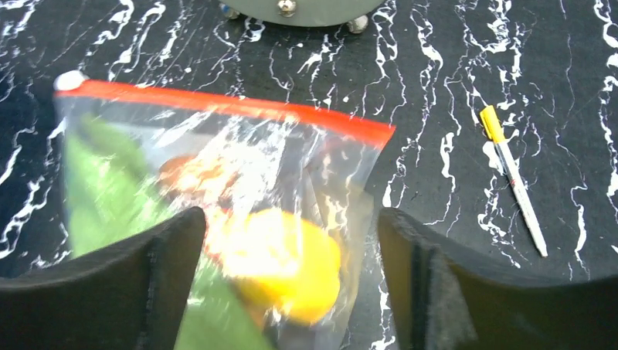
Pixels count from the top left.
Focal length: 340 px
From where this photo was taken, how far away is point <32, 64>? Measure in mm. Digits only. 395
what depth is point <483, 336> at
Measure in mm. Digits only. 73
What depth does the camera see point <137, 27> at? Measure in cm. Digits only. 41.0
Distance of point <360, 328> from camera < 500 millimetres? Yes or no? Yes
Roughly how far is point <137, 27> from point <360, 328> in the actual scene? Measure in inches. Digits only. 16.8
